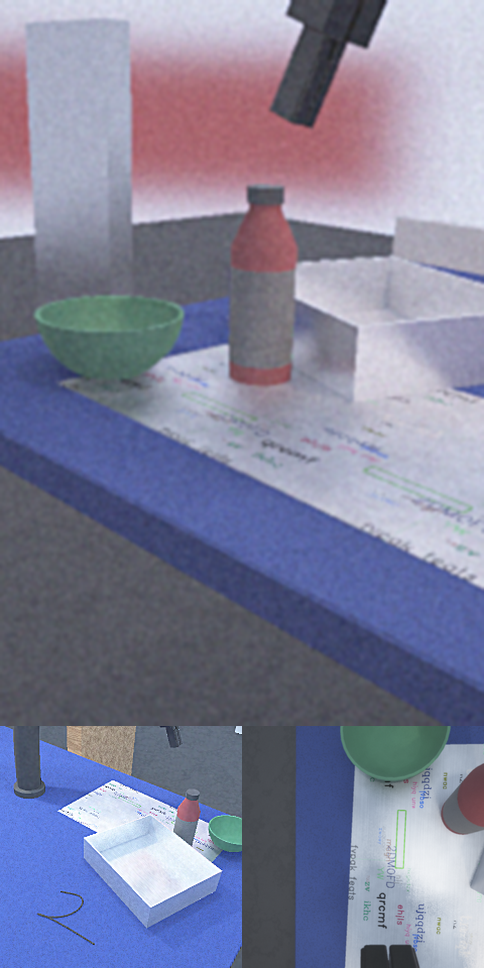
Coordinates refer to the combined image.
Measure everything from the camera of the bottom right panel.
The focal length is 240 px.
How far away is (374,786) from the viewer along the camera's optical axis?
321mm

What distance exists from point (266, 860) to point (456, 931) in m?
0.969

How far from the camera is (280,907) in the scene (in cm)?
108.3

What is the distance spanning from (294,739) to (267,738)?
12.7 cm

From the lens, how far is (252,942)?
43.37 inches

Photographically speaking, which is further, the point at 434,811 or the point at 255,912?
the point at 255,912

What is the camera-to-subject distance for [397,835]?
31.4 centimetres

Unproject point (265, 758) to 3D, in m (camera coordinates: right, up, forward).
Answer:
(-0.440, 0.404, 1.108)

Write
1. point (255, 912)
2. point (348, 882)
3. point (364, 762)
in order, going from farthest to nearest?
1. point (255, 912)
2. point (348, 882)
3. point (364, 762)

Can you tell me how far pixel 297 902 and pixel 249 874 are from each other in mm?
884

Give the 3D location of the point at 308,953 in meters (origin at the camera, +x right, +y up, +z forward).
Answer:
(-0.074, -0.145, 0.332)

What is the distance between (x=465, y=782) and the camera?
0.196 metres

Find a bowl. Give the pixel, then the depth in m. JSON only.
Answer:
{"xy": [394, 749], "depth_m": 0.313}

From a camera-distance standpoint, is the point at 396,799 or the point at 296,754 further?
the point at 296,754

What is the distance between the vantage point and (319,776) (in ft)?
1.095

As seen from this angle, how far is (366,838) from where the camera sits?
321 mm

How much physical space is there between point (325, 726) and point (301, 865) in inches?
7.64

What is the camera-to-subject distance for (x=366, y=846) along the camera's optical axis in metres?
0.321
